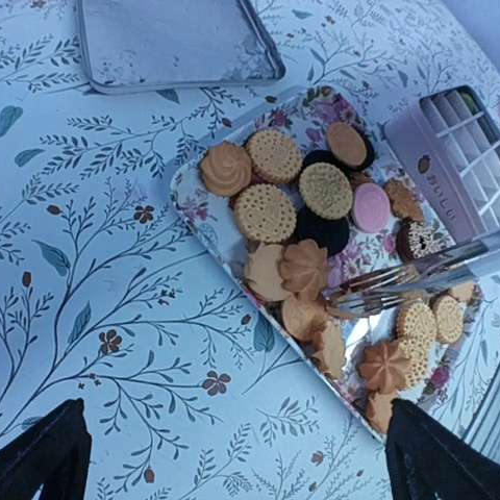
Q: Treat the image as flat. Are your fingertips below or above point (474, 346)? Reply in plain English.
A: In the image, the fingertips are below point (474, 346).
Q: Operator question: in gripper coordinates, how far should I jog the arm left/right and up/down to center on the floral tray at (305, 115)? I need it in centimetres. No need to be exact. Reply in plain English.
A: Shift 6cm to the right and 6cm up.
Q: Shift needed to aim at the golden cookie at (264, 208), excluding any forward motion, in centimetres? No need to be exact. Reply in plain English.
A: Slide 2cm to the right and 0cm up.
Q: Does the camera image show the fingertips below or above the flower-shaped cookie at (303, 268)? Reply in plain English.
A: In the camera image, the fingertips are below the flower-shaped cookie at (303, 268).
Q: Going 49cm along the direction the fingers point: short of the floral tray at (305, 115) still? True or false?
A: False
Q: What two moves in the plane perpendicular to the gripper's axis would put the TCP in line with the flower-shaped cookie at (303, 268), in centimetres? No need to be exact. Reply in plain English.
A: Go 4cm to the right and 3cm down.
